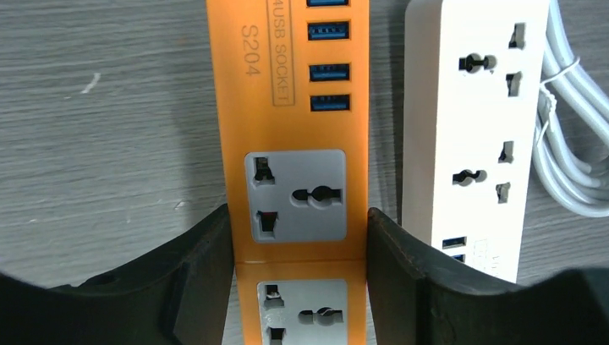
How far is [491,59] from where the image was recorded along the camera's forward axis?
0.15 meters

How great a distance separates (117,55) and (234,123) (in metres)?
0.10

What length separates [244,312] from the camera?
13.6 cm

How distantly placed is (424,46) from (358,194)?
77 mm

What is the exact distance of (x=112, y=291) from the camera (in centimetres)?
6.3

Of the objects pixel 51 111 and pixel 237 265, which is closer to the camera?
pixel 237 265

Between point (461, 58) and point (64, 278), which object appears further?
point (64, 278)

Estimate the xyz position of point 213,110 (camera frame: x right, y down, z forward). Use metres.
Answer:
(-0.046, -0.031, 0.185)

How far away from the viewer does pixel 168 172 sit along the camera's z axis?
184mm

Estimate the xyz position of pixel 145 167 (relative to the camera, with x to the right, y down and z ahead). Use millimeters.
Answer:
(-79, -3, 182)

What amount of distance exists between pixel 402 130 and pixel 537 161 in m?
0.08

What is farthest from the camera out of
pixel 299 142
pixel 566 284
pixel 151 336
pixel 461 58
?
pixel 461 58

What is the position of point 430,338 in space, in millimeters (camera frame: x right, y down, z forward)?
(24, 31, 69)

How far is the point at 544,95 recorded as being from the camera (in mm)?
193

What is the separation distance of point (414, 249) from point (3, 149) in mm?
188

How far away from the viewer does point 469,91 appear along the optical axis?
152mm

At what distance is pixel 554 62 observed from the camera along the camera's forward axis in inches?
7.25

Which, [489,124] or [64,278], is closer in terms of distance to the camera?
[489,124]

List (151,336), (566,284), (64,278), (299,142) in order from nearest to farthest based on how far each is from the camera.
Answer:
1. (566,284)
2. (151,336)
3. (299,142)
4. (64,278)

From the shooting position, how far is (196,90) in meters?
0.18

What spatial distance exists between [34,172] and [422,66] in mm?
187

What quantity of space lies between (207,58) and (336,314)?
13.4cm

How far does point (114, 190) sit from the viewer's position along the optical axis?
180mm
